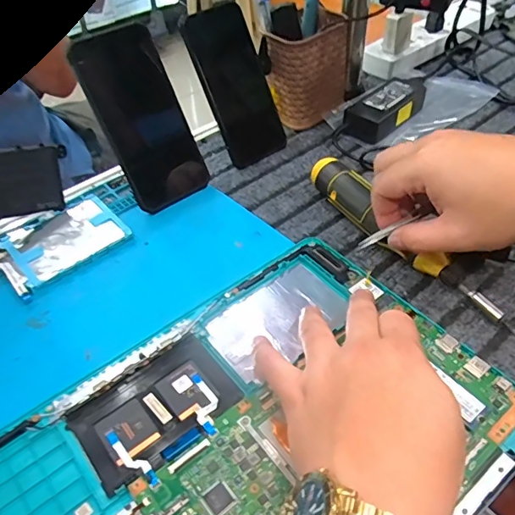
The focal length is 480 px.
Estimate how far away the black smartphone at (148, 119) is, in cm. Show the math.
Edges: (102, 31), (176, 202)
Real span parallel to the image plane ≈ 17.7 cm
Span in pixels = √((176 - 102)² + (202 - 31)²) = 186 px
Distance = focal length · real span / span in pixels = 480 · 17.7 / 186 = 45.7 cm
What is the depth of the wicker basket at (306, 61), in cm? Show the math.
Edges: (320, 7), (320, 122)
Real span parallel to the image plane ≈ 13.5 cm
Span in pixels = 122 - 7 = 115 px
Distance = focal length · real span / span in pixels = 480 · 13.5 / 115 = 56.3 cm
